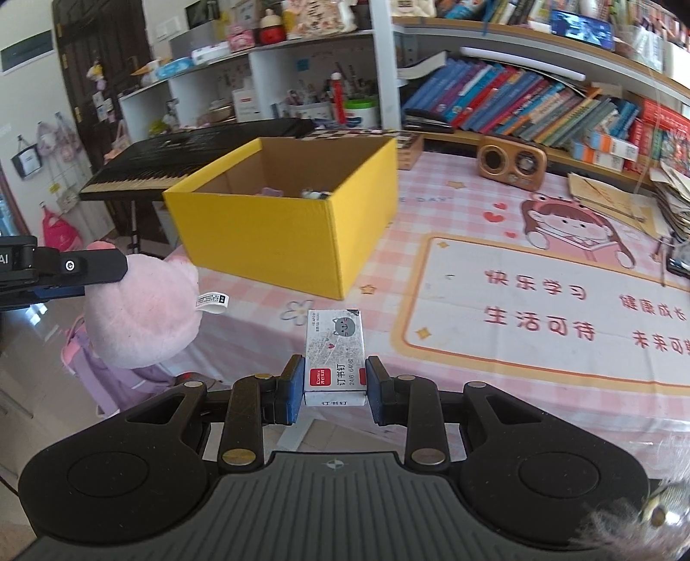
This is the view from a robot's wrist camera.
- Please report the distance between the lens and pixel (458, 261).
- I'd estimate 14.9 inches.
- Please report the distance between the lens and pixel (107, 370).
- I'd estimate 33.3 inches.
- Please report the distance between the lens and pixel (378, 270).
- I'd estimate 15.0 inches.
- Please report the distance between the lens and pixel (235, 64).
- I'd estimate 40.1 inches.
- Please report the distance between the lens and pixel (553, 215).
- I'd estimate 17.5 inches.
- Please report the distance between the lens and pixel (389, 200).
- I'd estimate 17.0 inches.
